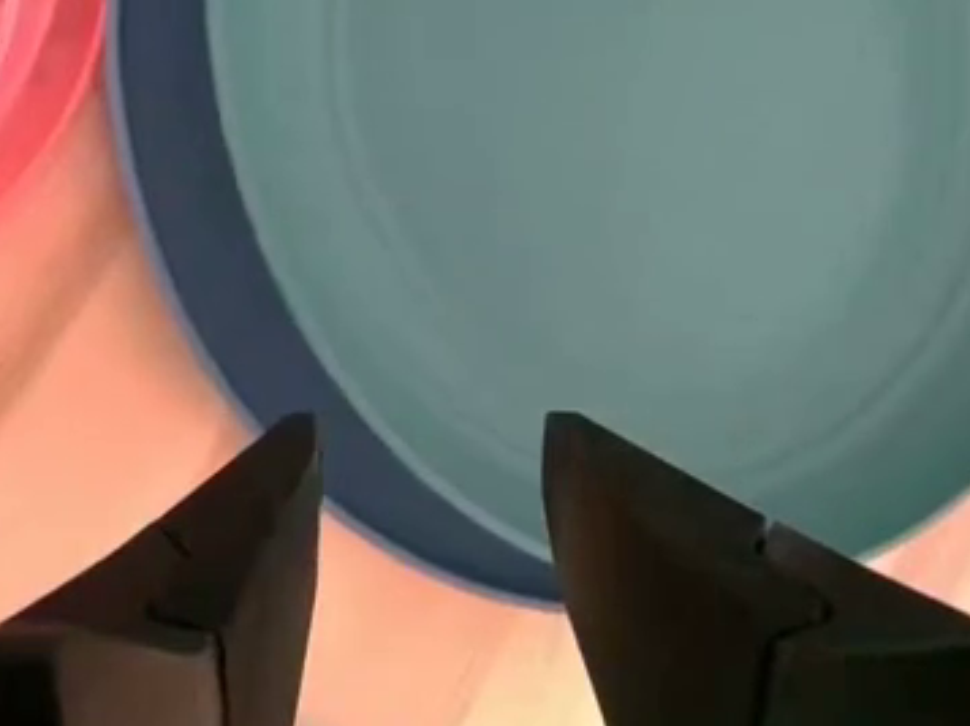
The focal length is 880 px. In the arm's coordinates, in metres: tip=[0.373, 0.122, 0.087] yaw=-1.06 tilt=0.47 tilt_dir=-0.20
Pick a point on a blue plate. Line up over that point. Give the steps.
Blue plate: pixel (218, 284)
Going straight down, the gripper lands at: (345, 400)
Gap right in the picture ≈ -0.016 m
Gap up in the picture ≈ 0.019 m
Picture right, in the arm's axes = (cos(yaw), sin(yaw)) = (cos(-1.06), sin(-1.06)) = (0.489, -0.872)
Picture up, in the arm's axes = (-sin(yaw), cos(yaw)) = (0.872, 0.489)
Move = gap right * picture right + gap up * picture up = -0.016 * (0.489, -0.872) + 0.019 * (0.872, 0.489) = (0.009, 0.023) m
New position = tip + move = (0.373, 0.122) + (0.009, 0.023) = (0.382, 0.145) m
Length of the move = sqrt(0.009^2 + 0.023^2) = 0.025 m
Lined up before moving (within 0.02 m)? 0.025 >= 0.02, so no
